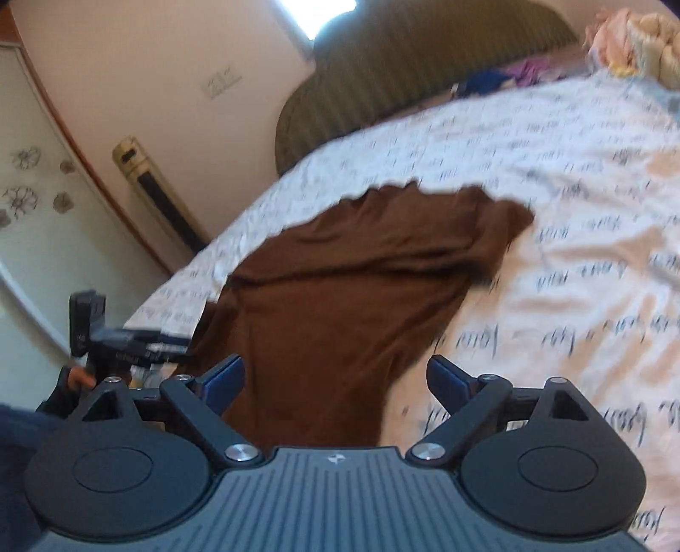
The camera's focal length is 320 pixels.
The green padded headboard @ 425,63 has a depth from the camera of 117.0 cm.
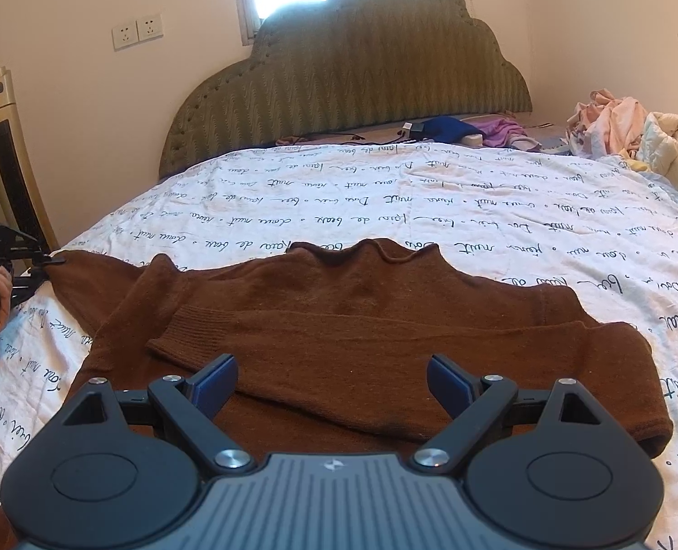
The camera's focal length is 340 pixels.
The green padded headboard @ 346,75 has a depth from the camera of 112.6 cm.
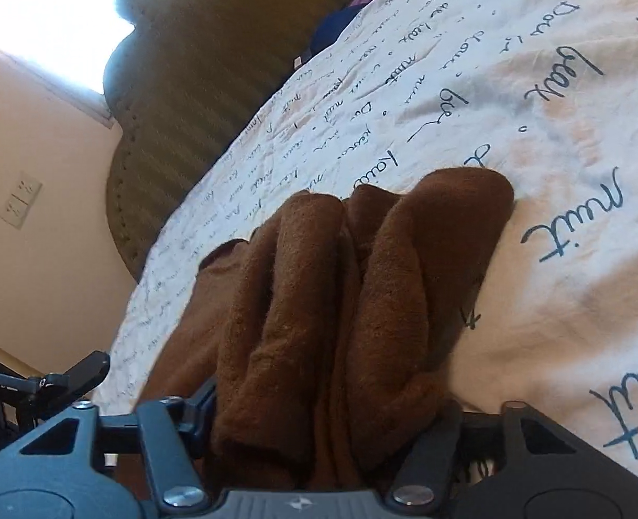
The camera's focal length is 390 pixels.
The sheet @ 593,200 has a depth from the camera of 10.9 cm.
